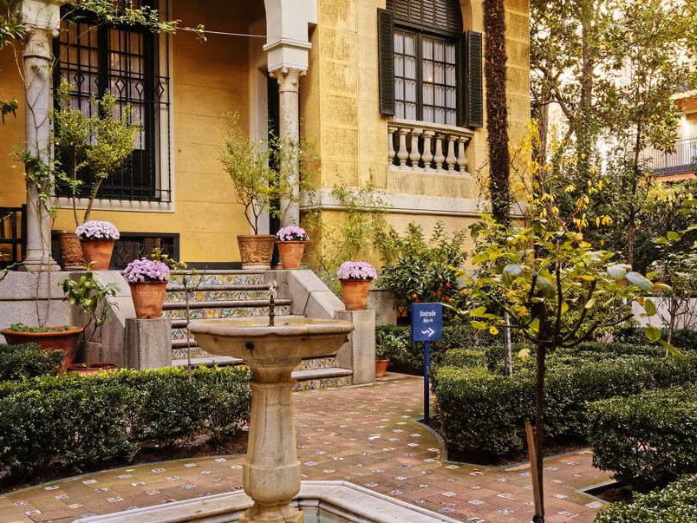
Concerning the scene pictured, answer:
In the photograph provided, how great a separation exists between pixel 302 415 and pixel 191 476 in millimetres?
2315

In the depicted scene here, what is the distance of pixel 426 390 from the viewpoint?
25.3 ft

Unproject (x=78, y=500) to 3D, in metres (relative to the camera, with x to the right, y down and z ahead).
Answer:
(-1.98, 1.75, 5.31)

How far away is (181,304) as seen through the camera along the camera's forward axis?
10.2 meters

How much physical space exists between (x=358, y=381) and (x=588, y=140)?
8859 mm

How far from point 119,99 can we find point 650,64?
10527mm

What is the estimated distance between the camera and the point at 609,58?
1741cm

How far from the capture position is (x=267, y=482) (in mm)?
4121

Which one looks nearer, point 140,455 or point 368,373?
point 140,455

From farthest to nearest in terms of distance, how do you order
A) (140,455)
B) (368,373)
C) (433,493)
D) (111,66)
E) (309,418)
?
1. (111,66)
2. (368,373)
3. (309,418)
4. (140,455)
5. (433,493)

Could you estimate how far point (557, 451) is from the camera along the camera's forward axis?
21.8 ft

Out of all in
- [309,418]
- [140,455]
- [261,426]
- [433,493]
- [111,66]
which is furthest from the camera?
[111,66]

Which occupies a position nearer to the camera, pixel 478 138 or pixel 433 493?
pixel 433 493

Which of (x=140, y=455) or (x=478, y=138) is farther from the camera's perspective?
(x=478, y=138)

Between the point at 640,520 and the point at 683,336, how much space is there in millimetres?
8129

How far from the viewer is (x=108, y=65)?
12.9 meters

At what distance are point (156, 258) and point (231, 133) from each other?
4857 millimetres

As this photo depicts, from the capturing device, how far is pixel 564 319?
7.79 meters

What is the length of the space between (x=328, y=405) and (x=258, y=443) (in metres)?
4.58

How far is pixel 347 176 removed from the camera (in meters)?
12.5

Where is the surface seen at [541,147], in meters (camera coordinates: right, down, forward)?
(2.97, -1.75, 10.79)

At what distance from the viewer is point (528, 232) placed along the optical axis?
349 cm

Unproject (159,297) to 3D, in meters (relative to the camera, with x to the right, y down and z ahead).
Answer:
(-2.28, 0.44, 8.70)
